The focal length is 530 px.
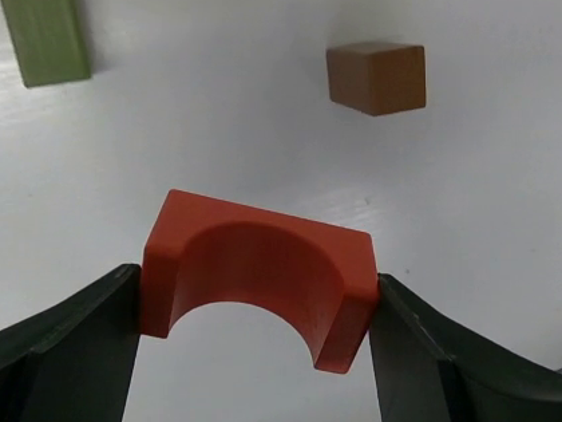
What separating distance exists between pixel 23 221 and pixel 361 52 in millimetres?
199

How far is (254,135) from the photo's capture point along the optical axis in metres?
0.302

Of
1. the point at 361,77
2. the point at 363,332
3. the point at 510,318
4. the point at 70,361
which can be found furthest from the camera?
the point at 510,318

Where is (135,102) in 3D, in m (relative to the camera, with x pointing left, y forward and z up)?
(0.077, 0.280, 0.058)

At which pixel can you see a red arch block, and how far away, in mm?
(256,276), 154 mm

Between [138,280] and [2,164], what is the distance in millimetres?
174

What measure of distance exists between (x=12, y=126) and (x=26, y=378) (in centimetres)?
22.4

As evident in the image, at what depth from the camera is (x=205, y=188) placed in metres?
0.305

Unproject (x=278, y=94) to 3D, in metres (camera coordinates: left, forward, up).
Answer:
(0.001, 0.298, 0.066)

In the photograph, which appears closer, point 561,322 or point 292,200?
point 292,200

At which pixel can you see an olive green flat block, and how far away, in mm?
(38, 11), 229 mm

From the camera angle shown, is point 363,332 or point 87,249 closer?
point 363,332

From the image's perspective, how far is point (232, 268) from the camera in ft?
0.492

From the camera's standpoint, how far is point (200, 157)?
0.978ft

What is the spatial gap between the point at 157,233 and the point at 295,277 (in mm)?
43

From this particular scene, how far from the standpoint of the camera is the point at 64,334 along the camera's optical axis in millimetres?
94

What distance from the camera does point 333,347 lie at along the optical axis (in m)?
0.141

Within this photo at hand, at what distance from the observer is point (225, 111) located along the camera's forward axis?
29.3 centimetres

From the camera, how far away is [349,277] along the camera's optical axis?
13.3 cm
